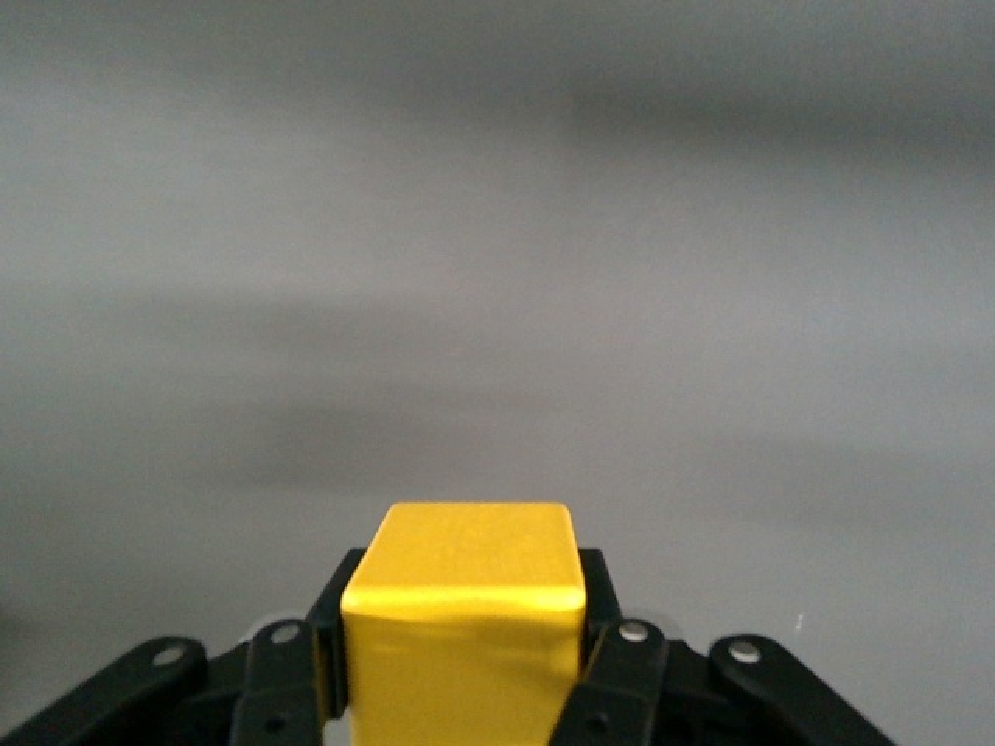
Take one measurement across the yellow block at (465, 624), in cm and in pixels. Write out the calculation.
Actual span ≈ 5.0 cm
Edges: (345, 624), (582, 624)
Apparent span = 582 − 345 = 237 px
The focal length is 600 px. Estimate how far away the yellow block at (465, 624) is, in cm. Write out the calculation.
Depth = focal length × actual span / apparent span = 600 × 5.0 / 237 = 12.7 cm
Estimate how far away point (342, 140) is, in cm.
34.9
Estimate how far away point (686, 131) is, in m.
0.34
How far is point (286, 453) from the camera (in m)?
0.40
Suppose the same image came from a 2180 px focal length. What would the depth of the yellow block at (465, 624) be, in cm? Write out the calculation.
Depth = focal length × actual span / apparent span = 2180 × 5.0 / 237 = 46.0 cm
